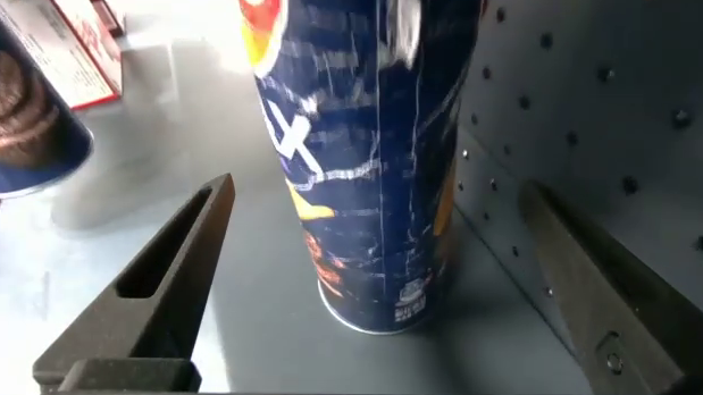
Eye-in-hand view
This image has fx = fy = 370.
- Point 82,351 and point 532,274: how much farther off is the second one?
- about 11.9 cm
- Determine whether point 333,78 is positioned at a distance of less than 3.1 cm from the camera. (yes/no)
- no
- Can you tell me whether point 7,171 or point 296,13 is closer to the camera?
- point 296,13
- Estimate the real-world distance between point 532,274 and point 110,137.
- about 32.8 cm
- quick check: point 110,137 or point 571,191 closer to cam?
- point 571,191
